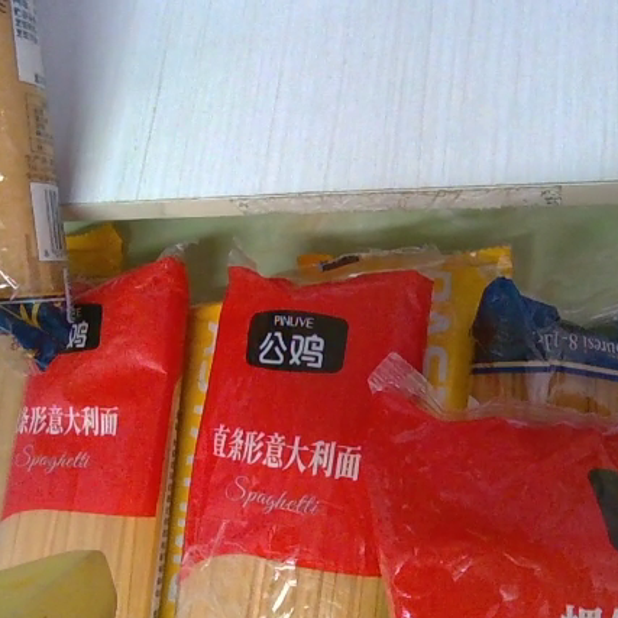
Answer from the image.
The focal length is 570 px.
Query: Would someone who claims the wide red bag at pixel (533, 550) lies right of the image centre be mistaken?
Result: no
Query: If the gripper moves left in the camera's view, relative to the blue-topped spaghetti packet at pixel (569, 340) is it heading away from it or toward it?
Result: away from it
